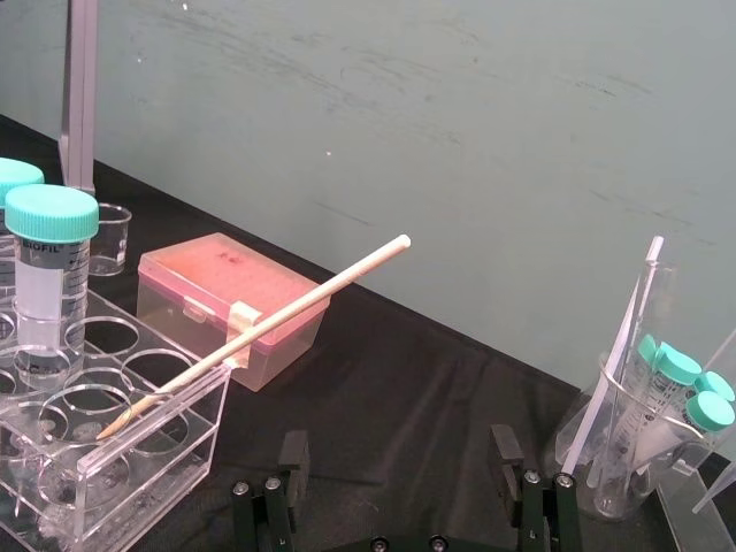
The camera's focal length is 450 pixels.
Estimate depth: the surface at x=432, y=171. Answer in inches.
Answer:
It's about 28 in away.
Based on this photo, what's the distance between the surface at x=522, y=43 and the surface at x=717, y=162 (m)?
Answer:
I get 0.30 m.
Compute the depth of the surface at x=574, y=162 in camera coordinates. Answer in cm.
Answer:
64 cm.
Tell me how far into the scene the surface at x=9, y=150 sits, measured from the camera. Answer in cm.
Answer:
Approximately 52 cm.
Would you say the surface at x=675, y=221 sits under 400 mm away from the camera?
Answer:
nope
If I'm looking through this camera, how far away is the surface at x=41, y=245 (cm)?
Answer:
About 19 cm from the camera.
